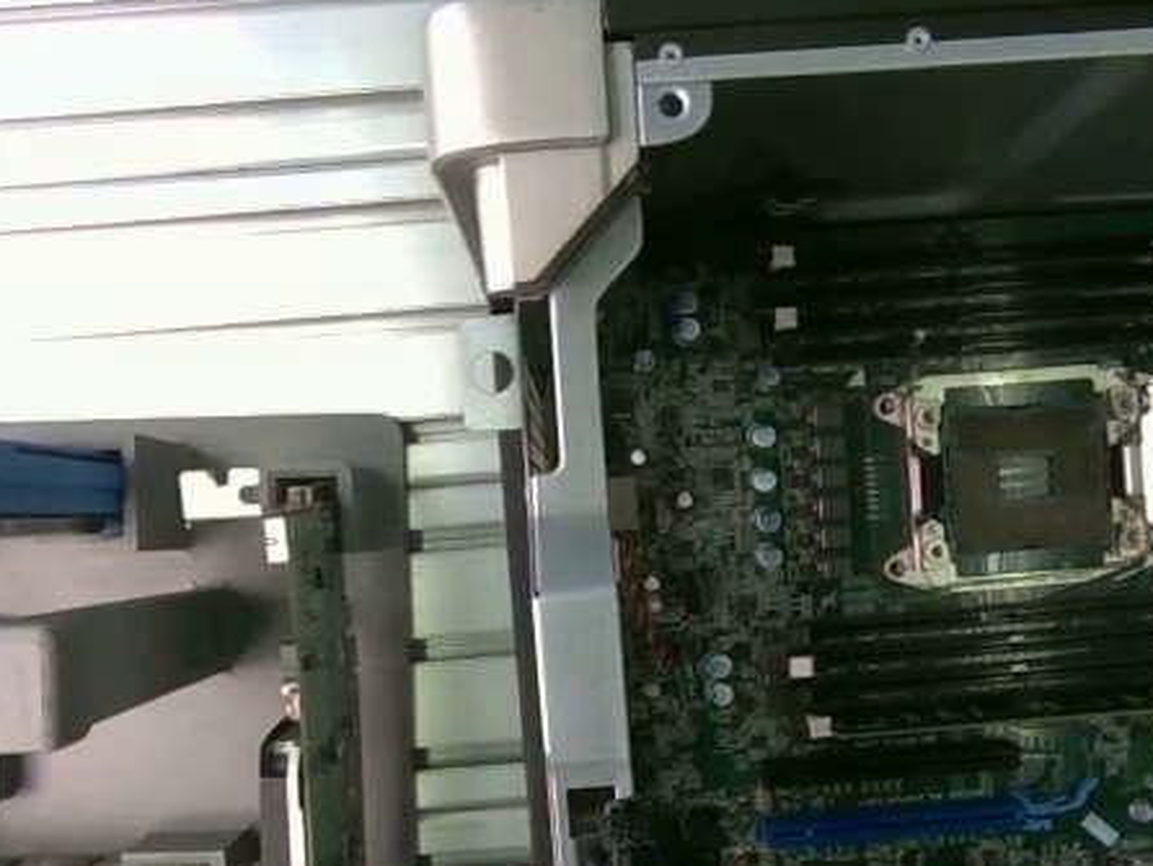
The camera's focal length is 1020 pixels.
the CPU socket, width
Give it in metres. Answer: 0.080
